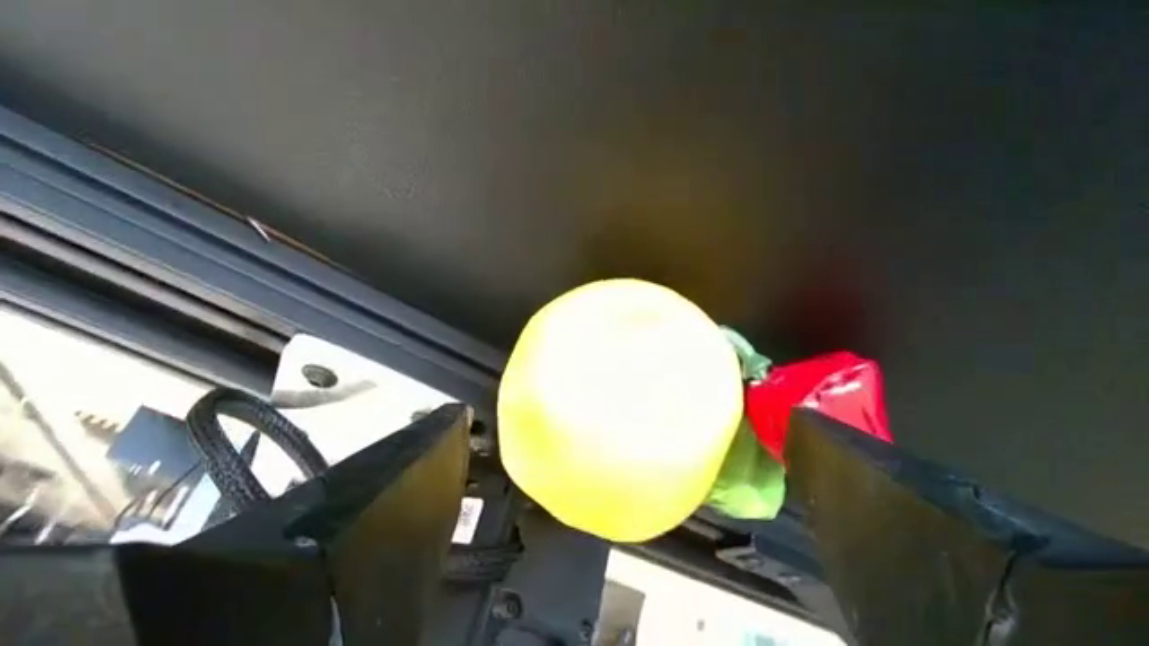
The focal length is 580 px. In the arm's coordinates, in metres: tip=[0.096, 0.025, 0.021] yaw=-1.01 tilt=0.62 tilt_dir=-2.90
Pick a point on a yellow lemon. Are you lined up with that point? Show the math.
Yellow lemon: at (620, 388)
Spot straight below the gripper: (635, 422)
Offset right in the picture ≈ -0.005 m
Offset up in the picture ≈ 0.004 m
Picture right, in the arm's axes = (cos(yaw), sin(yaw)) = (cos(-1.01), sin(-1.01)) = (0.532, -0.847)
Picture up, in the arm's axes = (-sin(yaw), cos(yaw)) = (0.847, 0.532)
Move = offset right × picture right + offset up × picture up = -0.005 × (0.532, -0.847) + 0.004 × (0.847, 0.532) = (0.001, 0.006) m
Goal = tip + move = (0.096, 0.025) + (0.001, 0.006) = (0.097, 0.031) m
Distance to move = √(0.001² + 0.006²) = 0.006 m
Lined up (within 0.02 m)? 0.006 < 0.02, so yes
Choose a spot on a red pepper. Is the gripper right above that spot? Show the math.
Red pepper: at (832, 384)
Spot straight below the gripper: (635, 422)
Offset right in the picture ≈ 0.040 m
Offset up in the picture ≈ -0.010 m, after correcting for the viewing angle (in raw pixels, the point is above the landing spot)
Picture right, in the arm's axes = (cos(yaw), sin(yaw)) = (cos(-1.01), sin(-1.01)) = (0.532, -0.847)
Picture up, in the arm's axes = (-sin(yaw), cos(yaw)) = (0.847, 0.532)
Move = offset right × picture right + offset up × picture up = 0.040 × (0.532, -0.847) + (-0.010) × (0.847, 0.532) = (0.013, -0.039) m
Goal = tip + move = (0.096, 0.025) + (0.013, -0.039) = (0.109, -0.014) m
Distance to move = √(0.013² + (-0.039)²) = 0.041 m
Lined up (within 0.02 m)? 0.041 ≥ 0.02, so no
